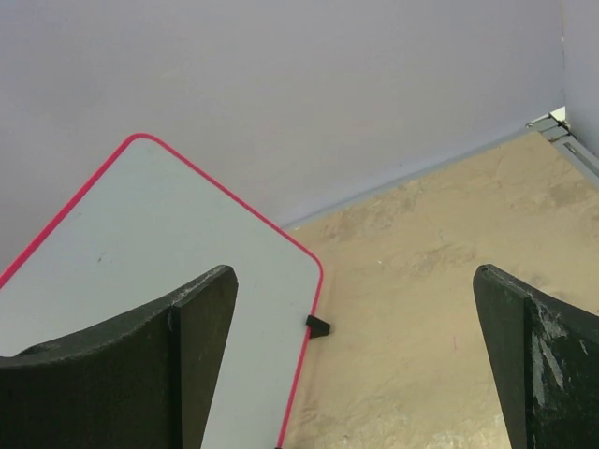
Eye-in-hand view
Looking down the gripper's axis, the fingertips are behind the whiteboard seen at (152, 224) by nineteen centimetres.
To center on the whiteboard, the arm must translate left.
